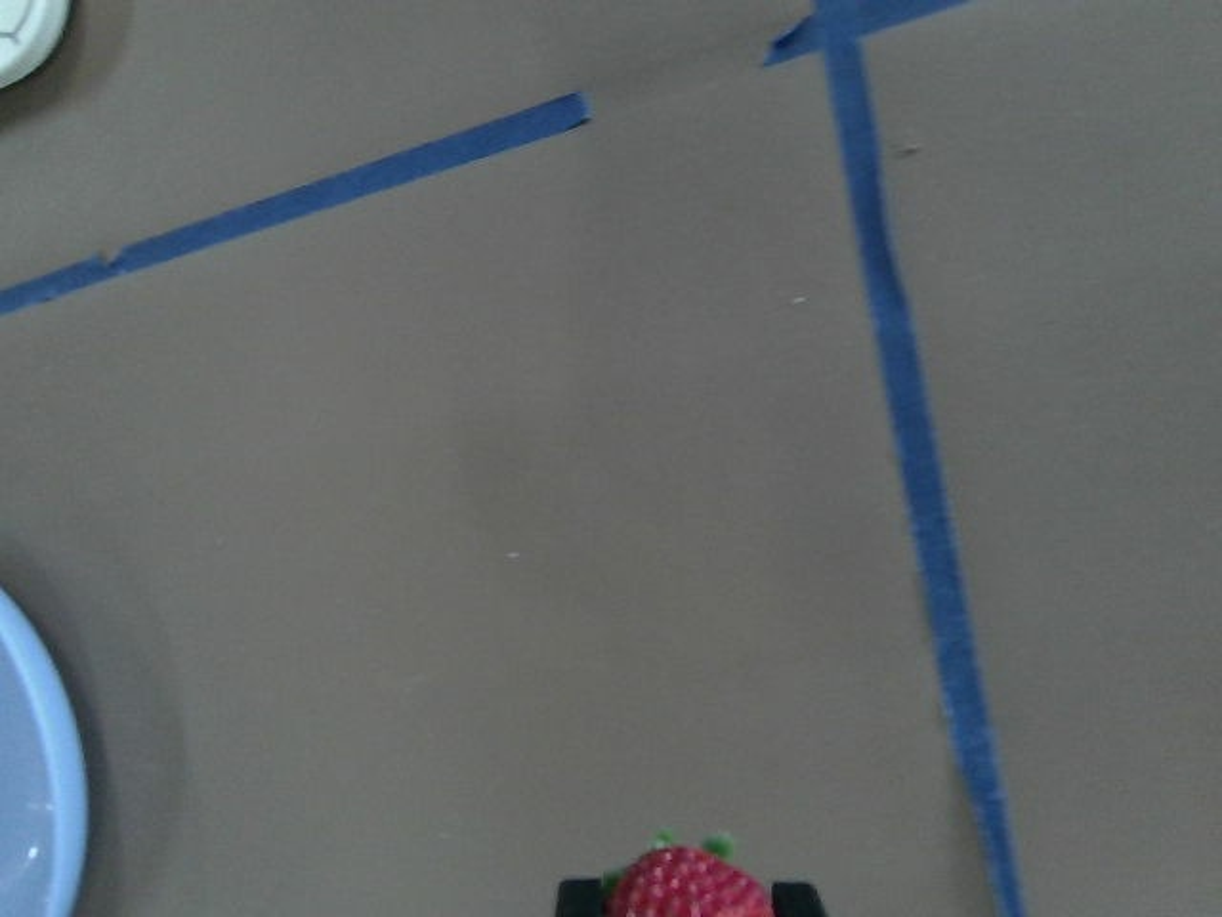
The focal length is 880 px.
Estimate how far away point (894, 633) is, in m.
0.228
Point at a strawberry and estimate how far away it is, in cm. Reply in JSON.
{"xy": [676, 879], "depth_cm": 14.2}
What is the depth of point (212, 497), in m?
0.306
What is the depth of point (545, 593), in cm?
26.3
